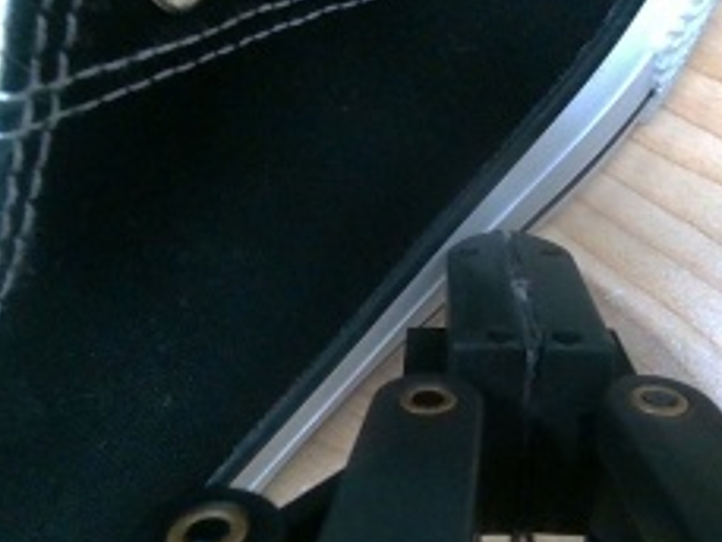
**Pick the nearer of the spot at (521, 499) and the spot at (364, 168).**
The spot at (521, 499)

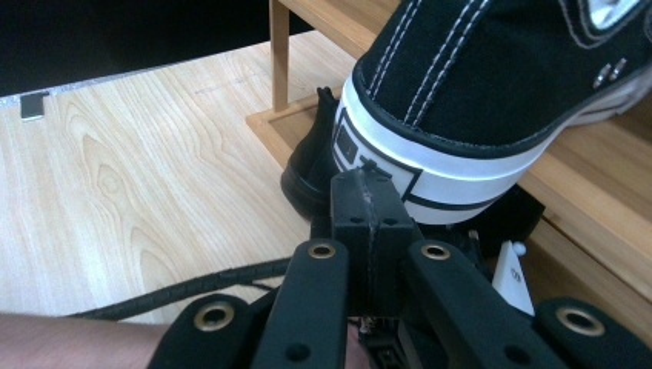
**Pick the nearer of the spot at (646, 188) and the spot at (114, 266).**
The spot at (646, 188)

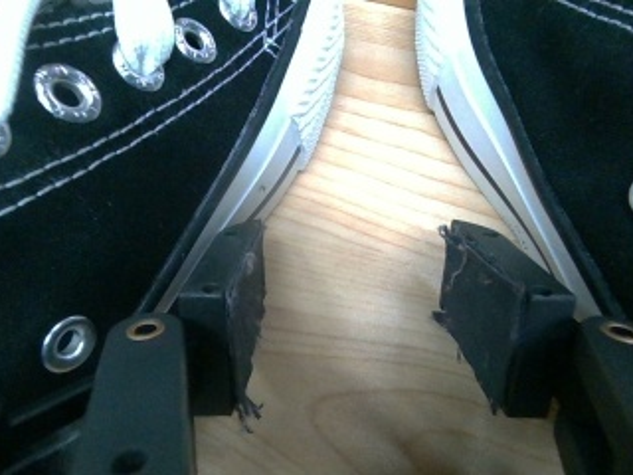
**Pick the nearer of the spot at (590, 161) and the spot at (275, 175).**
The spot at (590, 161)

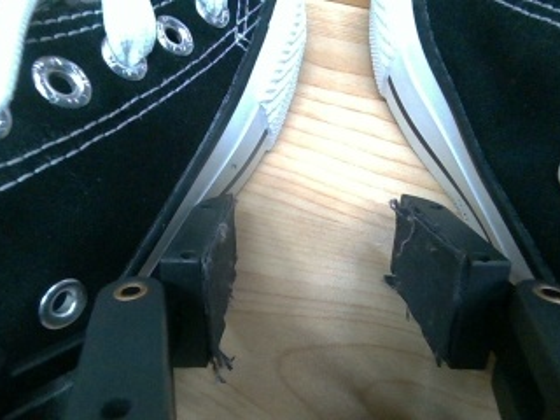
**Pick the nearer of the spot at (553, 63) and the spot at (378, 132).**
The spot at (553, 63)

